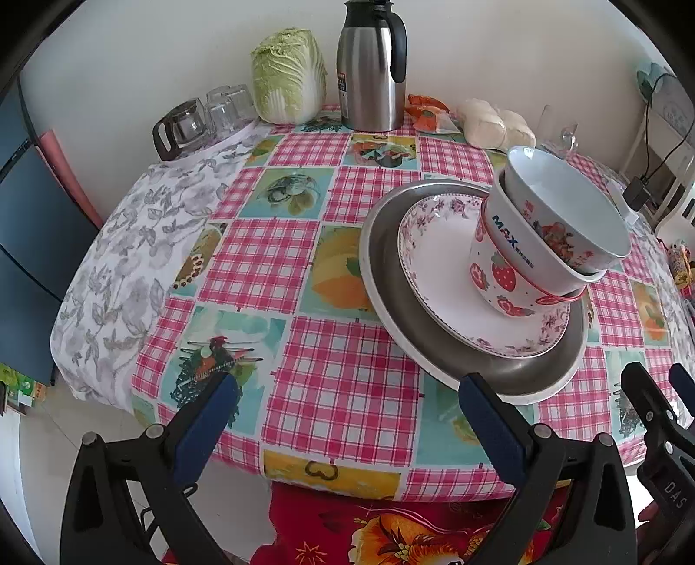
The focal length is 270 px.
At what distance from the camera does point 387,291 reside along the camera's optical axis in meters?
0.183

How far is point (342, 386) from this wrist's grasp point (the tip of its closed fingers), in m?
0.091

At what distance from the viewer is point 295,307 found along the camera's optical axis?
25.7 cm

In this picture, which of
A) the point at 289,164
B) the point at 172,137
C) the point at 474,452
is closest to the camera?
the point at 474,452

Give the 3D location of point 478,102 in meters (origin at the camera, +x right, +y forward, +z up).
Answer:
(0.251, 0.358, 0.372)

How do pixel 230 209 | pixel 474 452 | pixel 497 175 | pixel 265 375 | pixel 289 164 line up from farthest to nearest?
1. pixel 289 164
2. pixel 230 209
3. pixel 265 375
4. pixel 474 452
5. pixel 497 175

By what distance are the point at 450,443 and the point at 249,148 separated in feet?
1.776

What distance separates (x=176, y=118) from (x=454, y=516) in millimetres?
792

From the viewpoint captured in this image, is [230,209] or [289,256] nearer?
[289,256]

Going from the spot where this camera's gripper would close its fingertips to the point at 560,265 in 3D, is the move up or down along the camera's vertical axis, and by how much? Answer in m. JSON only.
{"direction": "up", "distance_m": 0.054}

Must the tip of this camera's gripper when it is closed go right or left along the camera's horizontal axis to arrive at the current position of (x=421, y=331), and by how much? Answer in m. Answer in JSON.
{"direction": "right", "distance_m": 0.050}

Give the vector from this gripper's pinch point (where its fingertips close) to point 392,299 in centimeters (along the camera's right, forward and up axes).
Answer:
(3.2, 5.1, 3.4)

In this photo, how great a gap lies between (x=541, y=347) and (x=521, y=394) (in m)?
0.045

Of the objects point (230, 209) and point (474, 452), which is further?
point (230, 209)

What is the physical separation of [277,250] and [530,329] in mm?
272

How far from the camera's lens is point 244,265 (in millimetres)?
286

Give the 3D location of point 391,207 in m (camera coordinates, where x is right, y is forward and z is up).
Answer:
(0.040, 0.227, 0.082)

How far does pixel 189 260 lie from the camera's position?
0.298 metres

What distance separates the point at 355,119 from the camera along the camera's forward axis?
0.413m

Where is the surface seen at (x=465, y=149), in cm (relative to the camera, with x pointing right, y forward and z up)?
(20.9, 38.1, 26.2)

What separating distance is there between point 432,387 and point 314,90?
20.27 inches

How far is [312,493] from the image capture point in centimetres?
19.0

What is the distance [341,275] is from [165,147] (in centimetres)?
49.9

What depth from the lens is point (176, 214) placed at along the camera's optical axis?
349 millimetres

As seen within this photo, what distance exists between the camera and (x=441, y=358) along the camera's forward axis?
0.542 feet

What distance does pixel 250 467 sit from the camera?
18.5cm

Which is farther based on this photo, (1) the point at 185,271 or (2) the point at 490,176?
(2) the point at 490,176
